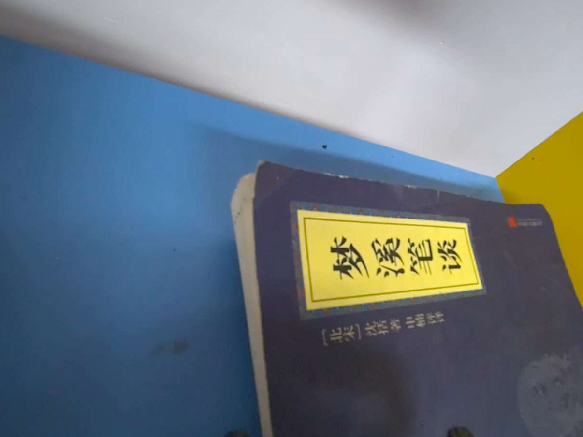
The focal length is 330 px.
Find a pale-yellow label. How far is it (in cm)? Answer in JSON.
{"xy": [369, 259], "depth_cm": 12.1}
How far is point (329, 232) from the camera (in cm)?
11.5
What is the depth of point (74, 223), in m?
0.106
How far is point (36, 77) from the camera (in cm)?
11.7
